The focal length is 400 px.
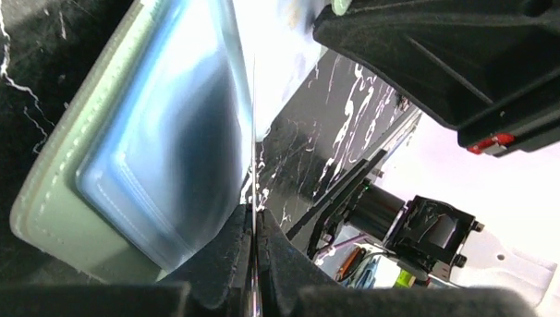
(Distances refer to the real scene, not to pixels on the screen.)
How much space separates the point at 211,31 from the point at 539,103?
0.128 m

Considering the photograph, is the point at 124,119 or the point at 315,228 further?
the point at 315,228

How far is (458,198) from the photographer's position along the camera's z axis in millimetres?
763

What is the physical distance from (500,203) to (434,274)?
0.346 metres

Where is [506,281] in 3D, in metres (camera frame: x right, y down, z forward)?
(0.238, 0.129, 0.425)

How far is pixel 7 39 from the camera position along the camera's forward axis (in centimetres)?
8.0

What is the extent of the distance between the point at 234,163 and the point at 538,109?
0.392 feet

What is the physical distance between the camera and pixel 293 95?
0.220m

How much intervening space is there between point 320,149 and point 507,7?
186 millimetres

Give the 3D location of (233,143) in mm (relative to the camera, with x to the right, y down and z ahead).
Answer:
(-18, -6, 156)

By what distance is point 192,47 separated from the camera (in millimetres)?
112

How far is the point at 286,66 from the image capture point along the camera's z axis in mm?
180

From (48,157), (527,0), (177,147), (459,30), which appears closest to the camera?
(48,157)

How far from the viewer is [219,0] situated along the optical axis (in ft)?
0.389

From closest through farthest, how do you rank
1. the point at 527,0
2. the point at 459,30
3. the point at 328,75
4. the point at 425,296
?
1. the point at 425,296
2. the point at 527,0
3. the point at 459,30
4. the point at 328,75

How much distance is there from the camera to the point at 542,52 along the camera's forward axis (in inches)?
6.05

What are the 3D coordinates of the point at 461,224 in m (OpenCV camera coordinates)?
(0.203, 0.074, 0.456)

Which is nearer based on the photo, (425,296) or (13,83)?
(425,296)

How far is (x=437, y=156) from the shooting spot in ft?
2.480

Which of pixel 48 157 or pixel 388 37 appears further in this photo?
pixel 388 37

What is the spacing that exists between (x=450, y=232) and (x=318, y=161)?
0.219 metres

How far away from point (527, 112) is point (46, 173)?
0.169 meters

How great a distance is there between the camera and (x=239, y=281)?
8.2cm
